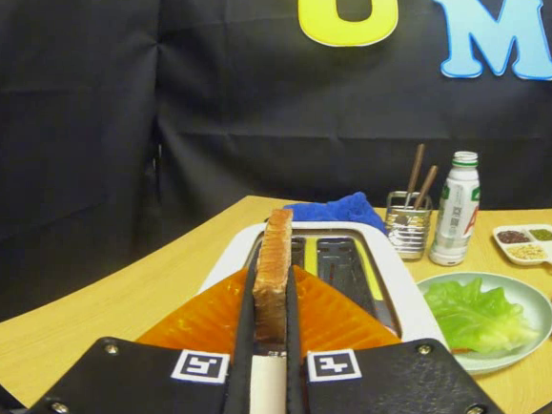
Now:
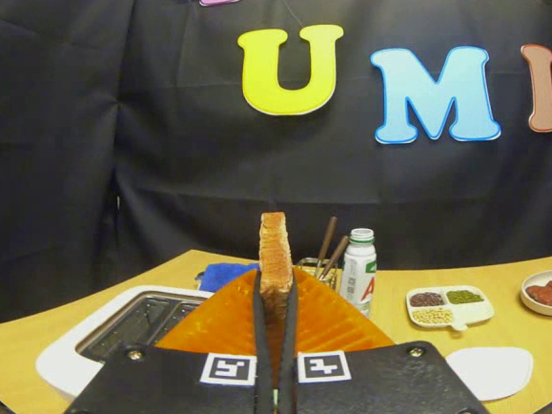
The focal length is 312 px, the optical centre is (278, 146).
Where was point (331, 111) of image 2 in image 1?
[393, 44]
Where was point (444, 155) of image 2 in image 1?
[509, 91]
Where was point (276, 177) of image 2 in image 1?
[339, 113]
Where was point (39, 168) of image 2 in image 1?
[74, 116]
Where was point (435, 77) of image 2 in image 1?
[495, 16]
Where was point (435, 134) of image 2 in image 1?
[499, 71]
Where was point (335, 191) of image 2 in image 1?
[402, 126]
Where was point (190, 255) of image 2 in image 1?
[246, 202]
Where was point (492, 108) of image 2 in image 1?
[550, 49]
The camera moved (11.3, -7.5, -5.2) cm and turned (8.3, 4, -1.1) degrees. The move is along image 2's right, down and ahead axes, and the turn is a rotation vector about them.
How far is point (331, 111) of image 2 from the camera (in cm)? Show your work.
Match in image 1: (393, 44)
Lens distortion: too large to triangulate
Depth by eye ≈ 83.6 cm
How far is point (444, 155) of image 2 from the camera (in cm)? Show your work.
Match in image 1: (509, 91)
Lens distortion: too large to triangulate
Depth by eye ≈ 75.0 cm
